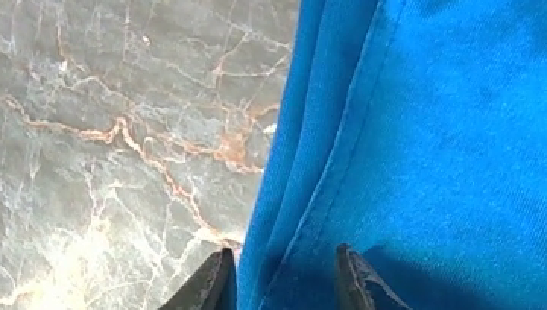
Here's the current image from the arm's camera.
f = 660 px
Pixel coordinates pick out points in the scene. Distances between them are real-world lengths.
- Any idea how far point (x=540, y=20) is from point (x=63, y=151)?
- about 16.4 centimeters
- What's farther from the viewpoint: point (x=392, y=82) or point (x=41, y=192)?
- point (x=41, y=192)
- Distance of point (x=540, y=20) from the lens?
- about 13.5 centimeters
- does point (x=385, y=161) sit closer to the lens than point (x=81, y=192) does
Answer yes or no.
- yes
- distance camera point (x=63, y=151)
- about 23.4 centimeters
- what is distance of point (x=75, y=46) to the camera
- about 23.0 centimeters
